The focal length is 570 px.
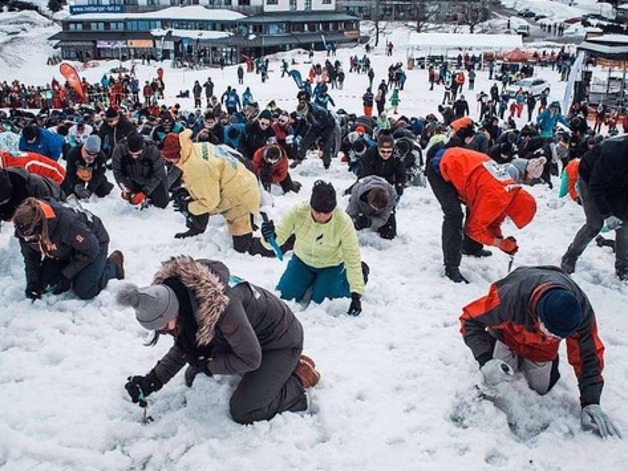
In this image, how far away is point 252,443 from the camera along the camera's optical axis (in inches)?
123

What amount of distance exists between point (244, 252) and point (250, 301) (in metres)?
2.87

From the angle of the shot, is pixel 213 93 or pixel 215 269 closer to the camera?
pixel 215 269

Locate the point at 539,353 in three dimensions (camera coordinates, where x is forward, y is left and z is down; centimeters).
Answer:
(351, -138, 73)

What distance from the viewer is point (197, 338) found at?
9.17 feet

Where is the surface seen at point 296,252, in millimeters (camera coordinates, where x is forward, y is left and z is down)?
(4703, 142, 142)

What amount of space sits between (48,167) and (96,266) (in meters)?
2.18

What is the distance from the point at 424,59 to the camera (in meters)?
34.6

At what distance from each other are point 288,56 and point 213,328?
36416mm

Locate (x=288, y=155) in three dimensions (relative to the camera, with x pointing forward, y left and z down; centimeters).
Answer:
(1000, 44, -139)

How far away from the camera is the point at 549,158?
9.82 m

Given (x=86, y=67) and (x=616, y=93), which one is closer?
(x=616, y=93)

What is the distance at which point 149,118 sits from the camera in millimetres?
13542

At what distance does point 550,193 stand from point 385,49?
111 ft

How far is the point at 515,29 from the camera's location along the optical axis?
171 ft

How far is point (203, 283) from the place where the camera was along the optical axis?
270 centimetres

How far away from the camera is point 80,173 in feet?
24.3

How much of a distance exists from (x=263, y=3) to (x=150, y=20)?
8397 mm

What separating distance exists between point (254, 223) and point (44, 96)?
2188 cm

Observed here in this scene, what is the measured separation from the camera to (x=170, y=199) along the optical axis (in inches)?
299

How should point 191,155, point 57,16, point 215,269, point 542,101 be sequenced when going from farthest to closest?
1. point 57,16
2. point 542,101
3. point 191,155
4. point 215,269

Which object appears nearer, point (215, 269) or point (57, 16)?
point (215, 269)

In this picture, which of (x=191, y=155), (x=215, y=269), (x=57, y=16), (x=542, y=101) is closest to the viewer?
(x=215, y=269)
